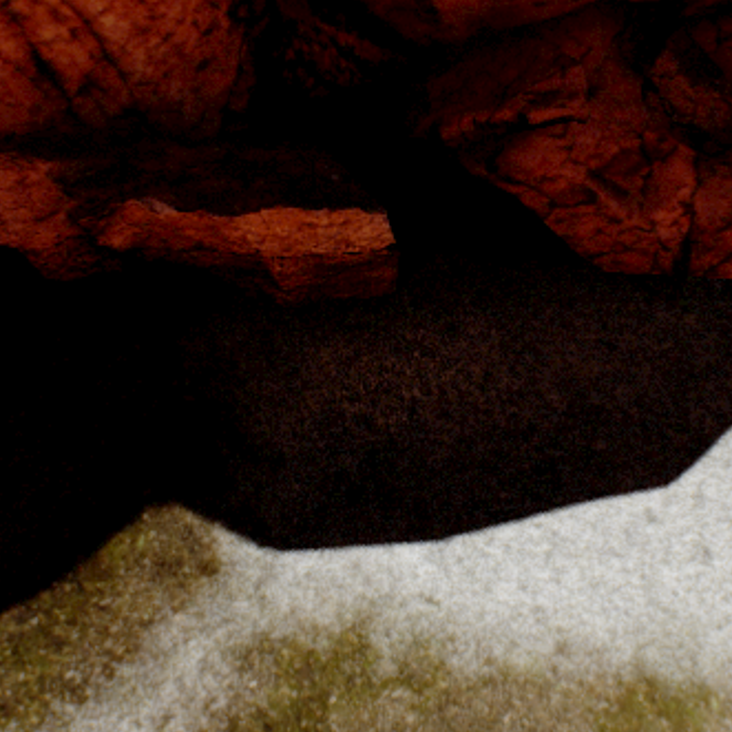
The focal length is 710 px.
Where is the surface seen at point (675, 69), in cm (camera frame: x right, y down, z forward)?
(565, -542, 1197)

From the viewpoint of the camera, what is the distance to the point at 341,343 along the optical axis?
410 inches

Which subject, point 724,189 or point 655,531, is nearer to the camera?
point 655,531

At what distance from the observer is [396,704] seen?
27.0ft

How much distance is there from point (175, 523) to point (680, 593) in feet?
20.5

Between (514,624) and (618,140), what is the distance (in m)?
8.34

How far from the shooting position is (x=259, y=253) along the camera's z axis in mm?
9238

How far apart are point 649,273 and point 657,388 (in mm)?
2222

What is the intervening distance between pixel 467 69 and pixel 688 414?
8.20 m

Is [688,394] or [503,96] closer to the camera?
[688,394]

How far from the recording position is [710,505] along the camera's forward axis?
985 cm

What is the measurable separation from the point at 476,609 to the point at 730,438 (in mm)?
4874

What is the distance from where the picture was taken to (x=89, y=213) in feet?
31.2

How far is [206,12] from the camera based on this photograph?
11.7 meters

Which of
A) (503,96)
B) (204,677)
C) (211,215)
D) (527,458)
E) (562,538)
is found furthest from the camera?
(503,96)

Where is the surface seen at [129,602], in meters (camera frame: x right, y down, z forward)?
(-2.61, 2.58, 8.51)

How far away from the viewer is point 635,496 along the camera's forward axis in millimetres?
9909

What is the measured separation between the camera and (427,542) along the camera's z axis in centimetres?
946

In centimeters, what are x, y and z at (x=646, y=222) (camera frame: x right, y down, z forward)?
(492, -255, 1181)

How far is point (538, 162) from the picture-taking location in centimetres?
1202

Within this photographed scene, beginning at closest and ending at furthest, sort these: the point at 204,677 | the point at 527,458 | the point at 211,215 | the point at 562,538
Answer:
the point at 204,677
the point at 211,215
the point at 562,538
the point at 527,458

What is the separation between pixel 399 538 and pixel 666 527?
362 centimetres

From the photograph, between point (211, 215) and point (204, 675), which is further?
point (211, 215)
